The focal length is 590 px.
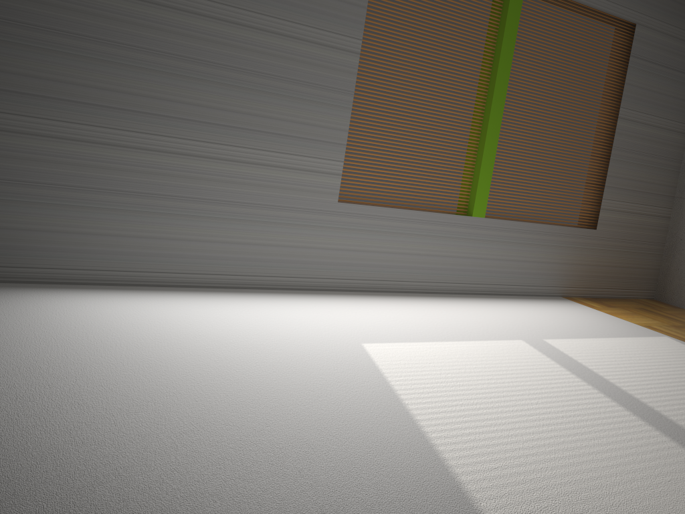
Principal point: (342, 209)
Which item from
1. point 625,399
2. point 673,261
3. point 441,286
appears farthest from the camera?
point 673,261

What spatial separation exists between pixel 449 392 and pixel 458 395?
0.04m

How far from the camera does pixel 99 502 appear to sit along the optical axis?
1594mm

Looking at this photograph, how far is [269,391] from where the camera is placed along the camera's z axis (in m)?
2.47

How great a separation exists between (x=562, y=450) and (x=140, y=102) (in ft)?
9.54

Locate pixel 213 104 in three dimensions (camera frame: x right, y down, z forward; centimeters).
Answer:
(-82, -67, 378)

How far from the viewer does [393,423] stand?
2.34m

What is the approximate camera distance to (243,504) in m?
1.68

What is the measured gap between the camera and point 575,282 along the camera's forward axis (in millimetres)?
5607

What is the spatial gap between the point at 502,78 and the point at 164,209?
2861 mm

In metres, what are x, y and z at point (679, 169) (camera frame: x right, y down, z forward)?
(3.47, -0.41, 6.07)

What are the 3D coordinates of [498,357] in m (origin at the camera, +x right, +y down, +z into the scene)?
(0.90, 0.85, 3.40)

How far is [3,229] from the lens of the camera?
3.35 meters

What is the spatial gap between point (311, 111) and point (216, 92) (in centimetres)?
67

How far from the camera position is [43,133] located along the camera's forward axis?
3367 mm

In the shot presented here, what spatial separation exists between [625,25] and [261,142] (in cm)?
394

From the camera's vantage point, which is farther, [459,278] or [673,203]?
[673,203]

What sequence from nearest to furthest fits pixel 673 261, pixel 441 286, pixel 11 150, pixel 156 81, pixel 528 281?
pixel 11 150 < pixel 156 81 < pixel 441 286 < pixel 528 281 < pixel 673 261

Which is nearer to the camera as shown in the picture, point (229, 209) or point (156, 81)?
point (156, 81)

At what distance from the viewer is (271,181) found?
13.3 ft

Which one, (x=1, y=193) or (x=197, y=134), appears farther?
(x=197, y=134)

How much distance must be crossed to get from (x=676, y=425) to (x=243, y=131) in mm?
2920

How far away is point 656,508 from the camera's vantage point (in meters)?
2.00
